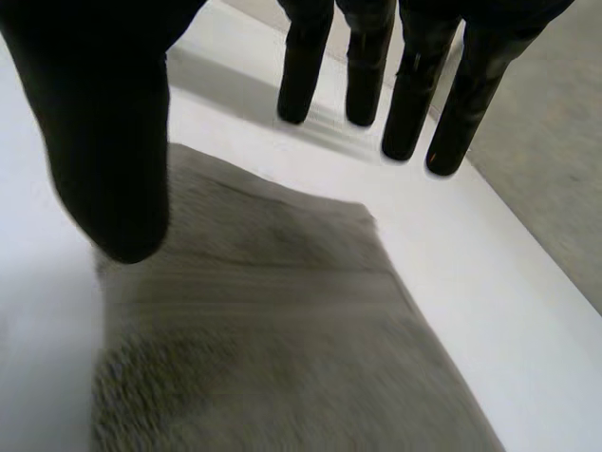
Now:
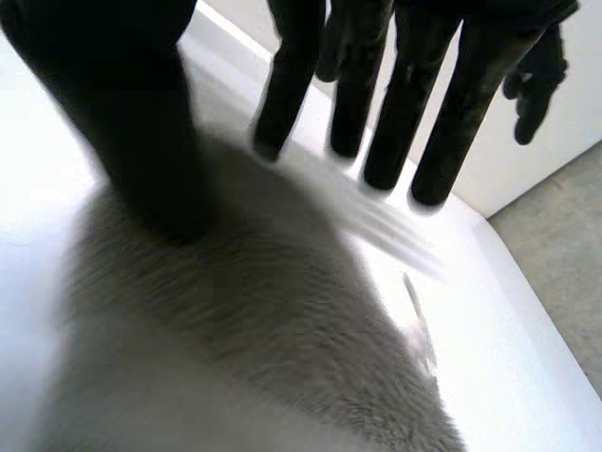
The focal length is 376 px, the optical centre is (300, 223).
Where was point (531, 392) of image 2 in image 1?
[463, 228]
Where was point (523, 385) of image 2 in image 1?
[457, 224]
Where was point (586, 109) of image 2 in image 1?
out of view
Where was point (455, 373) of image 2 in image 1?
[395, 223]
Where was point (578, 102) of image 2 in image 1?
out of view
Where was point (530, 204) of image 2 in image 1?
[448, 75]
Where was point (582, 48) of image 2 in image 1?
out of view
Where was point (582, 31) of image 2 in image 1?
out of view
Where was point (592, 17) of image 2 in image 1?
out of view
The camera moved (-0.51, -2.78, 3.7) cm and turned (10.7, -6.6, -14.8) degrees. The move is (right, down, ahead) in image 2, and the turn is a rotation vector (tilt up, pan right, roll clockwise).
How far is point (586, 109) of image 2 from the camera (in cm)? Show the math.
Same point in image 1: out of view, so can't triangulate
Depth by eye: about 62.4 cm
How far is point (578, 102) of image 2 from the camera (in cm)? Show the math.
Same point in image 1: out of view, so can't triangulate
Depth by eye: about 61.4 cm
